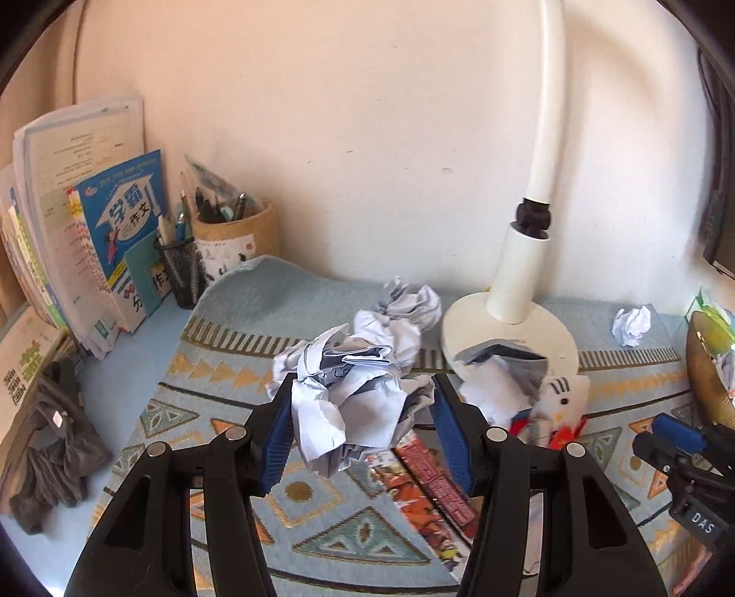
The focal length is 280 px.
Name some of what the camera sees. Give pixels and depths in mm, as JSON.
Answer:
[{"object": "white wall", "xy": [368, 138], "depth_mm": 239}]

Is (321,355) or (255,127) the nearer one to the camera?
(321,355)

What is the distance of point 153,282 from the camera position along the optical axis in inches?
11.51

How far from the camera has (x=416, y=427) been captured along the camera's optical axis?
190mm

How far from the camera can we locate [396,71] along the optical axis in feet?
0.64

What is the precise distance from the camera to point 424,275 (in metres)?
0.33

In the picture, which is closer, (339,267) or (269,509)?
(269,509)

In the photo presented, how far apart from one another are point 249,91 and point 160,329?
284 mm

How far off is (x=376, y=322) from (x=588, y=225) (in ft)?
0.94

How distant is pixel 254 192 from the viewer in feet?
0.92

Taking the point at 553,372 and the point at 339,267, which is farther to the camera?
the point at 339,267

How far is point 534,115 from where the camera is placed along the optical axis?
197 mm

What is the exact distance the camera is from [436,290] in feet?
1.08

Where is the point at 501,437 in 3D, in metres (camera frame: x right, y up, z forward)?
(0.040, -0.039, 0.071)

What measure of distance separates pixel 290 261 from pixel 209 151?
0.17 meters

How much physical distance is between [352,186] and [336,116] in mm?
76

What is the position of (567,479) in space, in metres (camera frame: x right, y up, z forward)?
(0.052, -0.045, 0.049)

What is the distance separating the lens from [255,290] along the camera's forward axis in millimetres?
264
